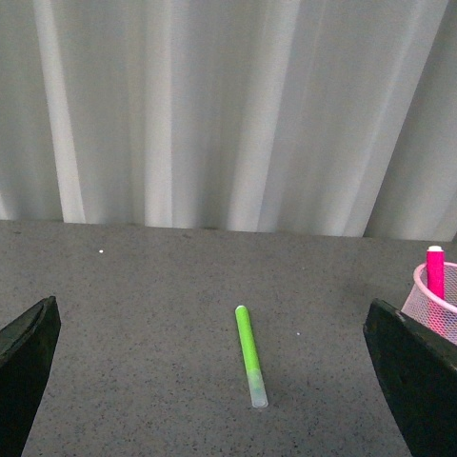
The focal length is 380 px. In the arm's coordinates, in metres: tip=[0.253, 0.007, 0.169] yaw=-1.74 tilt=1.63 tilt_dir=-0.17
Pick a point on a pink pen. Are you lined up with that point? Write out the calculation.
Pink pen: pixel (435, 256)
Spot straight below the gripper: below the image
Gap right in the image ≈ 0.263 m
Gap up in the image ≈ 0.251 m
Image right, in the arm's axes = (cos(yaw), sin(yaw)) = (cos(-1.74), sin(-1.74)) = (-0.168, -0.986)
Image up, in the arm's axes = (-sin(yaw), cos(yaw)) = (0.986, -0.168)
Move = gap right × image right + gap up × image up = 0.263 × (-0.168, -0.986) + 0.251 × (0.986, -0.168) = (0.203, -0.301) m
Goal = tip + move = (0.253, 0.007) + (0.203, -0.301) = (0.456, -0.294) m
Distance to move = √(0.203² + (-0.301)²) = 0.363 m
Lined up (within 0.02 m)? 0.363 ≥ 0.02, so no
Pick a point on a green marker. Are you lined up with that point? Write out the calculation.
Green marker: pixel (248, 351)
Spot straight below the gripper: below the image
Gap right in the image ≈ 0.081 m
Gap up in the image ≈ 0.232 m
Image right, in the arm's axes = (cos(yaw), sin(yaw)) = (cos(-1.74), sin(-1.74)) = (-0.168, -0.986)
Image up, in the arm's axes = (-sin(yaw), cos(yaw)) = (0.986, -0.168)
Move = gap right × image right + gap up × image up = 0.081 × (-0.168, -0.986) + 0.232 × (0.986, -0.168) = (0.215, -0.119) m
Goal = tip + move = (0.253, 0.007) + (0.215, -0.119) = (0.468, -0.112) m
Distance to move = √(0.215² + (-0.119)²) = 0.246 m
Lined up (within 0.02 m)? 0.246 ≥ 0.02, so no
